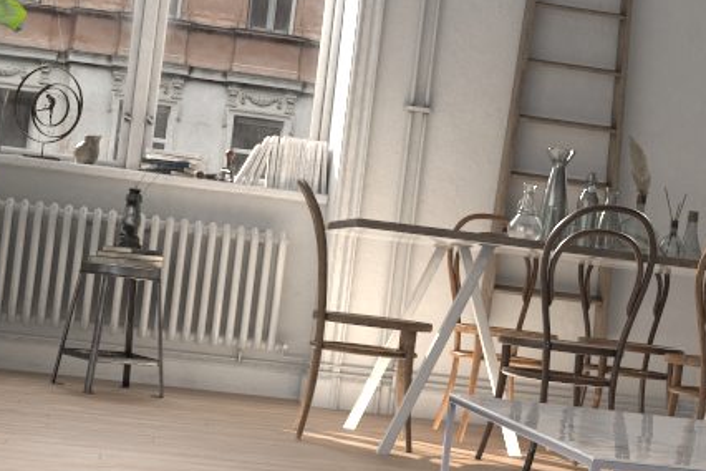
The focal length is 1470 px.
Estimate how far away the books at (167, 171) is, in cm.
670.7
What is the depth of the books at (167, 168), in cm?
670.5
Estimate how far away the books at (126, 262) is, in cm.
613.5
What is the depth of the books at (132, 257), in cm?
614.0
